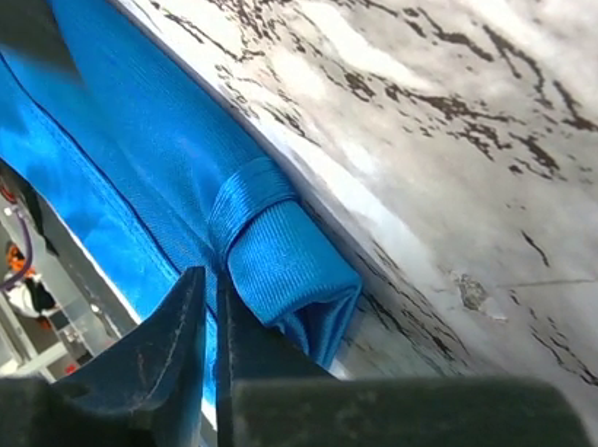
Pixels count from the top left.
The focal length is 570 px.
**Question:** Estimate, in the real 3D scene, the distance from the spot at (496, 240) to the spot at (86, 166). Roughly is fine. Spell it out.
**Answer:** Fifteen centimetres.

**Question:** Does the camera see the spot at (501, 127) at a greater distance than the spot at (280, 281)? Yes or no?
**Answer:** No.

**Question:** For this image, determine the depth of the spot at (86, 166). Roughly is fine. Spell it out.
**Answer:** Nineteen centimetres.

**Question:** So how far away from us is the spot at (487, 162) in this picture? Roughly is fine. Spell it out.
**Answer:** Seven centimetres.

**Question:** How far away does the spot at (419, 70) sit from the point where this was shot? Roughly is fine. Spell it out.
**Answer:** Seven centimetres.

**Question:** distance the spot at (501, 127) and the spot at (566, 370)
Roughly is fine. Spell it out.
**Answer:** Three centimetres.

